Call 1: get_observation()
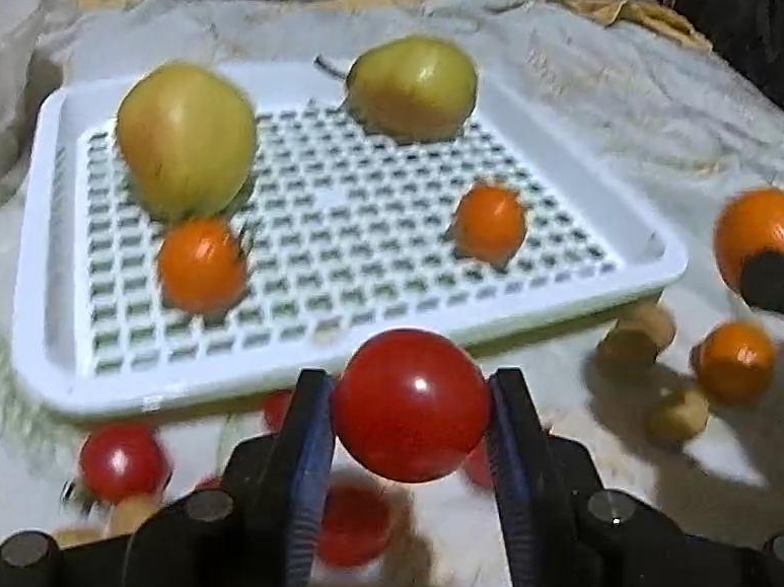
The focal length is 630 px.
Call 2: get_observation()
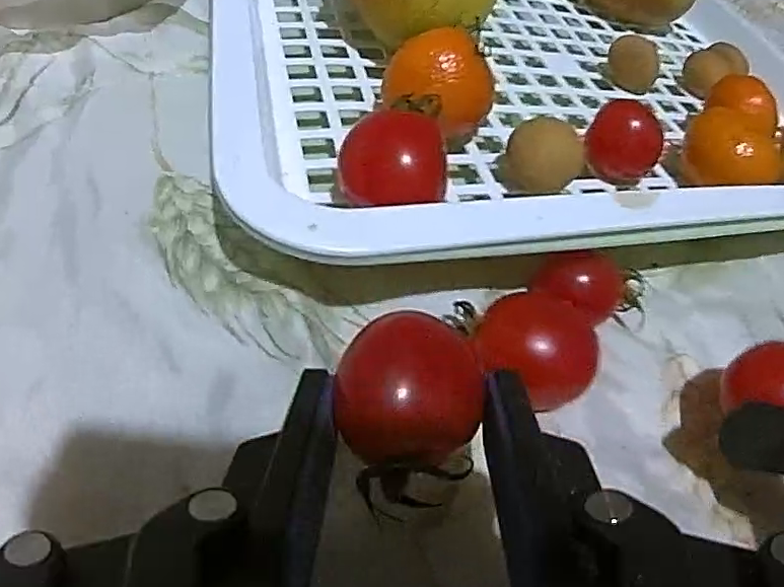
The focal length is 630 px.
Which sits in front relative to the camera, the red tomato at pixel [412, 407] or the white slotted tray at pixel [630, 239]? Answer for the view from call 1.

The red tomato is closest.

